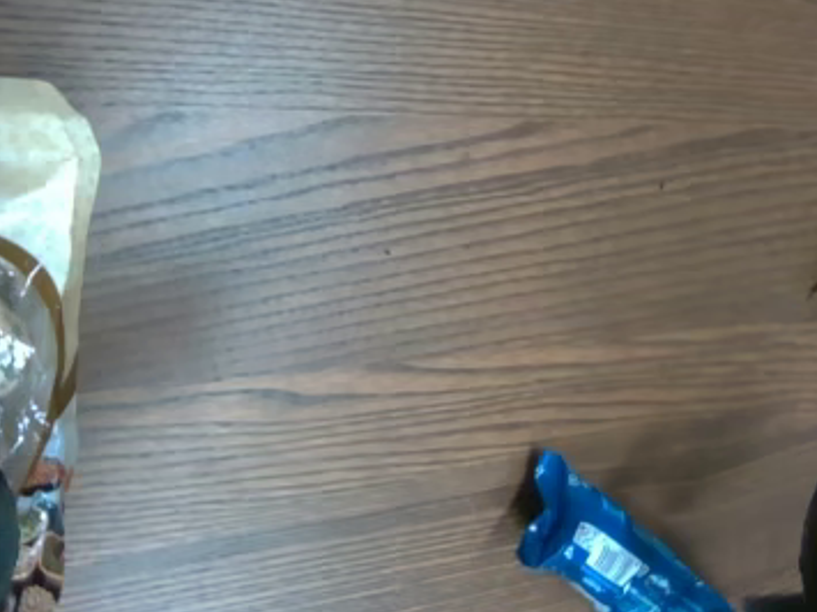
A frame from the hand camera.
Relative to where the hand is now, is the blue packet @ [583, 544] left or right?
right

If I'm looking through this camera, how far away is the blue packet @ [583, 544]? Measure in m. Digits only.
0.374

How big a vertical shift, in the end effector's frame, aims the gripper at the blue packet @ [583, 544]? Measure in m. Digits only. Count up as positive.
-0.226

